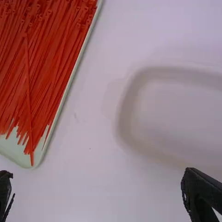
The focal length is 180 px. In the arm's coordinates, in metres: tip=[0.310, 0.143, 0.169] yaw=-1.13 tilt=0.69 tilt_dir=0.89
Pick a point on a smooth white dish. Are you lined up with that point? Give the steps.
Smooth white dish: pixel (126, 116)
Where the gripper would land if lowered vertically: (142, 154)
Gap right in the image: about -0.020 m
Gap up in the image: about 0.058 m
Image right, in the arm's axes = (cos(yaw), sin(yaw)) = (cos(-1.13), sin(-1.13)) = (0.427, -0.904)
Image up, in the arm's axes = (-sin(yaw), cos(yaw)) = (0.904, 0.427)
Move = gap right * image right + gap up * image up = -0.020 * (0.427, -0.904) + 0.058 * (0.904, 0.427) = (0.044, 0.043) m
Goal = tip + move = (0.310, 0.143) + (0.044, 0.043) = (0.354, 0.186) m
Distance to move = sqrt(0.044^2 + 0.043^2) = 0.062 m
Lined up (within 0.02 m)? 0.062 >= 0.02, so no
